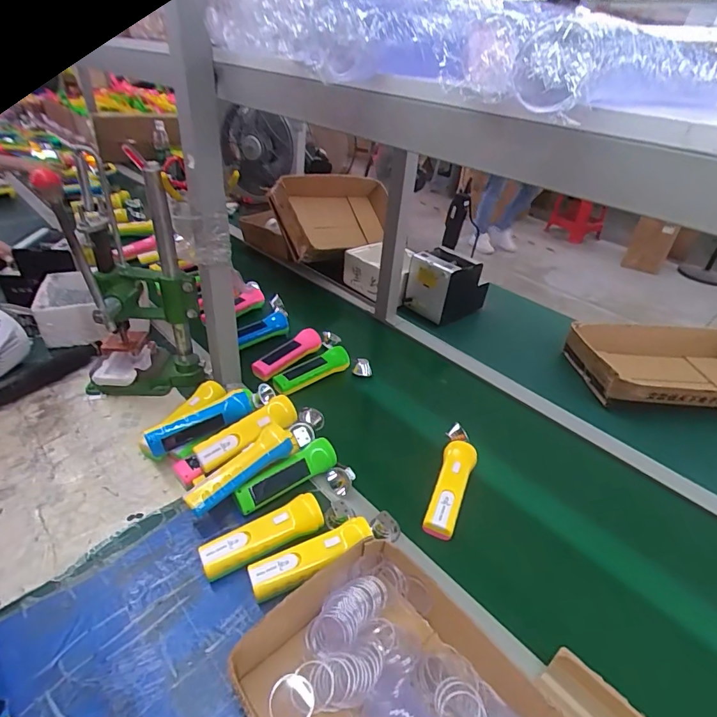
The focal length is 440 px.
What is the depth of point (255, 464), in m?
0.615
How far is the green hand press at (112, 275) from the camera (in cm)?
76.3
